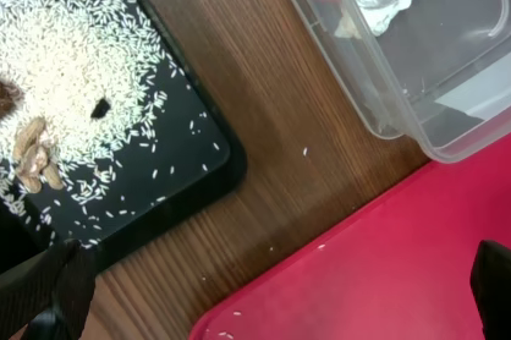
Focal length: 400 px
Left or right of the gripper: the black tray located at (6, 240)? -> left
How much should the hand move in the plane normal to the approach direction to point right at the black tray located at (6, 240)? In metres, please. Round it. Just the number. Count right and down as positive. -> -0.21, 0.14
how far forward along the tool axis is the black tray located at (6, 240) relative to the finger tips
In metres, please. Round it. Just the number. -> 0.15
